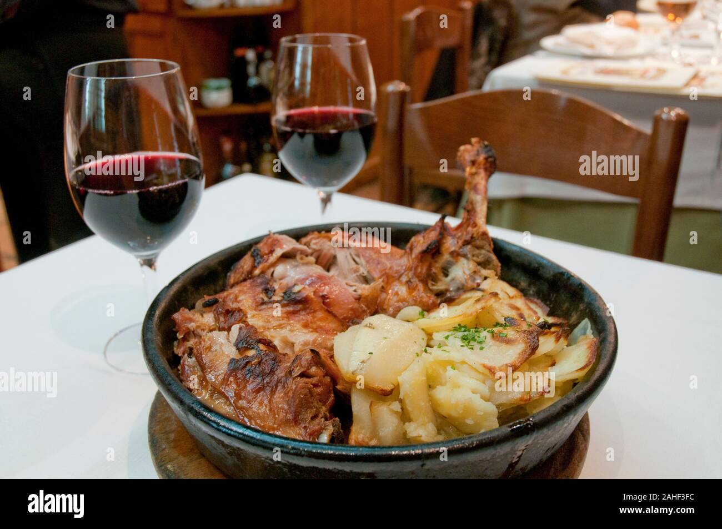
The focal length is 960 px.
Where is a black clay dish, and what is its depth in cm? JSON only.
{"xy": [381, 461], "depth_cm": 50.5}
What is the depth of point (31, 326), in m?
0.787
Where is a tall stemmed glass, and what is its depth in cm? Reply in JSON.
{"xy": [132, 165], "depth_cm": 70.2}
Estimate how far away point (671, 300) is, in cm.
81.6
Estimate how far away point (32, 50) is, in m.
1.399
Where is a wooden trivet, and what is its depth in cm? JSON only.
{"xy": [195, 464], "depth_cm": 58.4}
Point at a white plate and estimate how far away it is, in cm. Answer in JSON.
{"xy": [582, 52], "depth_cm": 160.1}
